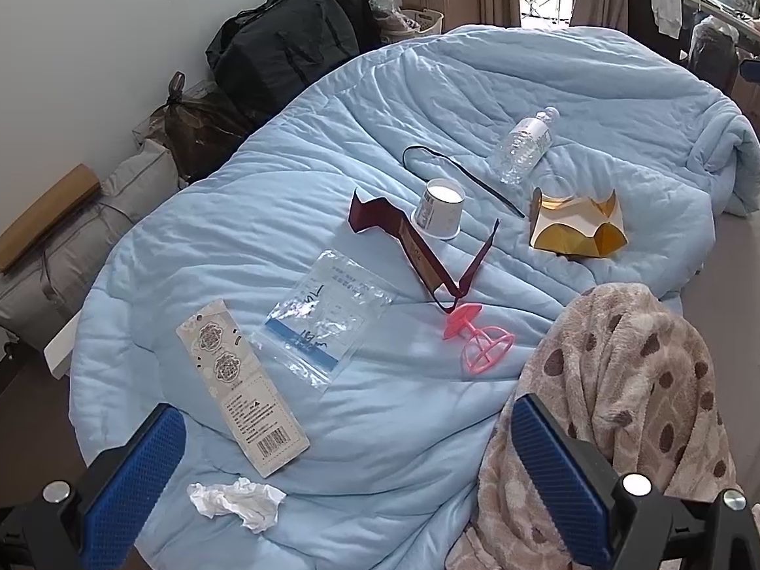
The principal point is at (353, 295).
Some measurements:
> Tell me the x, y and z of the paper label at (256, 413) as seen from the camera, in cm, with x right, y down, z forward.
(-9.4, 11.9, 38.7)
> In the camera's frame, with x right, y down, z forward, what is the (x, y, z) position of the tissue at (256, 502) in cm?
(-8.8, 19.5, 33.8)
